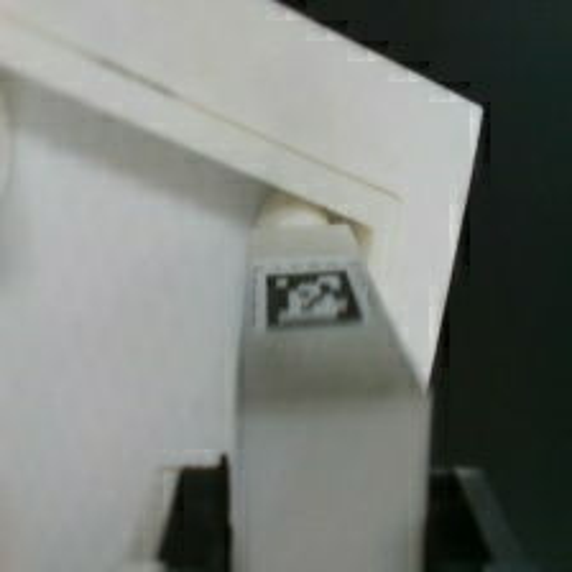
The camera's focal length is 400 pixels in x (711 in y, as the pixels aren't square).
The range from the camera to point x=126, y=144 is 13.9 cm.
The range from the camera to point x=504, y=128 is 15.1 cm.
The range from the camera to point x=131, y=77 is 11.2 cm.
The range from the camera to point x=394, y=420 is 6.2 cm.
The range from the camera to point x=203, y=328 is 15.3 cm.
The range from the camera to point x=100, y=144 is 13.9 cm.
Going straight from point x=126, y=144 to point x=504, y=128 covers 13.7 cm.
